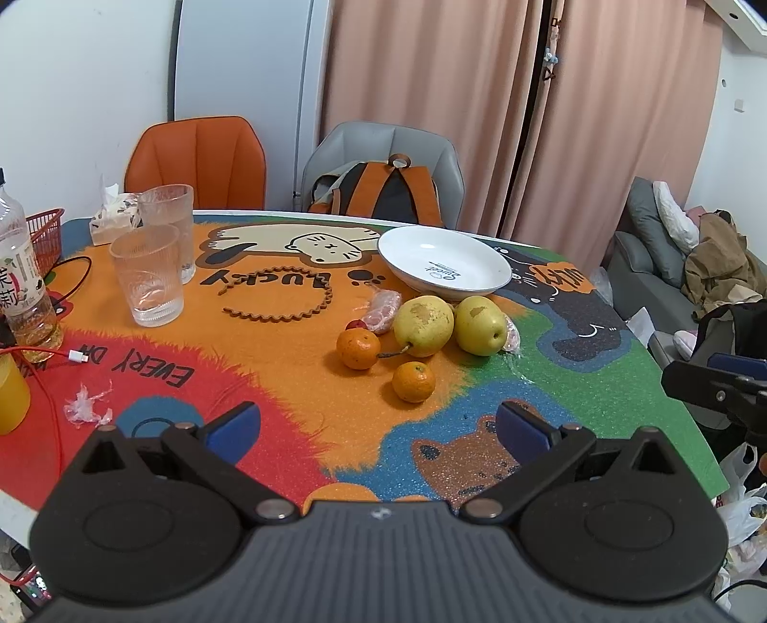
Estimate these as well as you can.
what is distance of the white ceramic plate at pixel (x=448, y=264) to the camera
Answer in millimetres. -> 570 millimetres
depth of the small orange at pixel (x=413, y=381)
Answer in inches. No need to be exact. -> 13 inches
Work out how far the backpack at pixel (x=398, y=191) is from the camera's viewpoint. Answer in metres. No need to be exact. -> 0.93 metres
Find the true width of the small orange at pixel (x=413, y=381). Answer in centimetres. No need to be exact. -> 4 centimetres
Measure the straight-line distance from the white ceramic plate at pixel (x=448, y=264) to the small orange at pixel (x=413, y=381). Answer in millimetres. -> 302 millimetres
